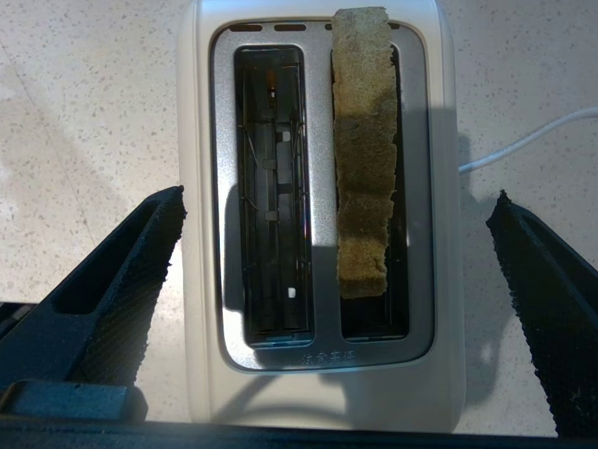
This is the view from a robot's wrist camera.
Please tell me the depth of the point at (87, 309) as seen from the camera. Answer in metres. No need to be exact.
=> It's 0.08 metres away.
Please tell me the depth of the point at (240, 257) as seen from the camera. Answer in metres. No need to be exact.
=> It's 0.17 metres away.
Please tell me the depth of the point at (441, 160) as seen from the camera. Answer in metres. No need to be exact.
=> It's 0.18 metres away.
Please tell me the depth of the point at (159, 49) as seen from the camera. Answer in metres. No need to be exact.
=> It's 0.33 metres away.
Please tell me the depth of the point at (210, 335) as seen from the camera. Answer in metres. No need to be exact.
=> It's 0.17 metres away.
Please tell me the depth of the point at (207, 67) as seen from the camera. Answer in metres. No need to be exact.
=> It's 0.17 metres away.
